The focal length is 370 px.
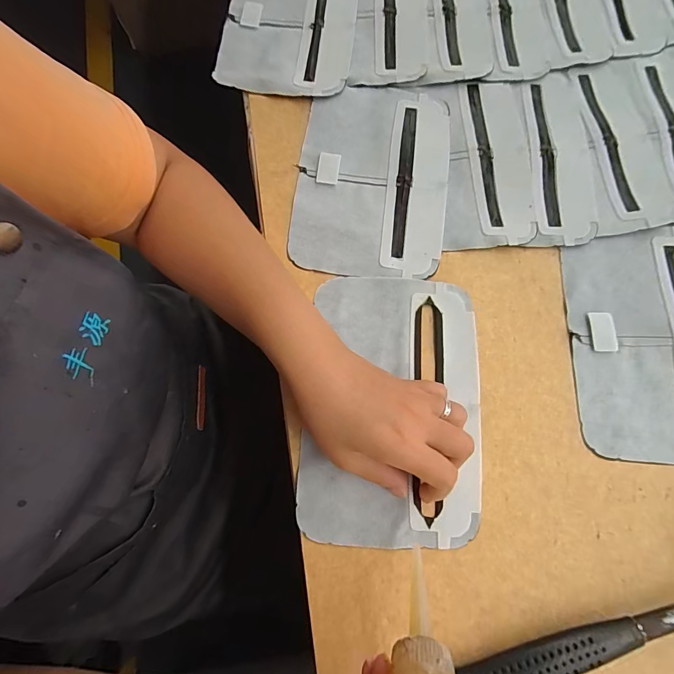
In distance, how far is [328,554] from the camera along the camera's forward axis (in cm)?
25.3

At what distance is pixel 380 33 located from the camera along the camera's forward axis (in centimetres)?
37.0

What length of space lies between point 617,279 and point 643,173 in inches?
4.17

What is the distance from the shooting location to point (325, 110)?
0.345 meters

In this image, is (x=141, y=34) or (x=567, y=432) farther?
(x=141, y=34)

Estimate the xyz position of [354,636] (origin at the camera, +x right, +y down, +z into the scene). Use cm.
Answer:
(1.2, 19.5, 24.2)

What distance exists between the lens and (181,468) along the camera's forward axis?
41.6 centimetres

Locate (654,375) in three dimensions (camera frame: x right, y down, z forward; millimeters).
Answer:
(248, 30, 280)

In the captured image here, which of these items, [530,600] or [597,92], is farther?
[597,92]

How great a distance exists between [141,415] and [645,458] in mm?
371

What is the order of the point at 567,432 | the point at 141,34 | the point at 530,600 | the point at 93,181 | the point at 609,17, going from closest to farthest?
the point at 93,181 → the point at 530,600 → the point at 567,432 → the point at 609,17 → the point at 141,34

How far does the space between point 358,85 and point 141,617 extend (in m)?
0.577

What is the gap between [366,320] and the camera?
296mm

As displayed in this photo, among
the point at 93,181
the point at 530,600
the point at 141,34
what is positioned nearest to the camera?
the point at 93,181

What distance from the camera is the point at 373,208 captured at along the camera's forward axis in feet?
1.062

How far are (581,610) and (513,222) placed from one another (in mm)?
291

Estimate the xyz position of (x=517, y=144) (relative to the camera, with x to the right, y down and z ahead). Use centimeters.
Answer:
(16.5, -17.6, 33.3)

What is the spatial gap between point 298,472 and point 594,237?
1.022ft

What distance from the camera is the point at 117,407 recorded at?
24.4 cm

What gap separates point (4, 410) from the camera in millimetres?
186

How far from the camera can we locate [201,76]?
1181mm

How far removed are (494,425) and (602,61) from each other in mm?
378

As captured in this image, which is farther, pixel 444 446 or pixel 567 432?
pixel 567 432
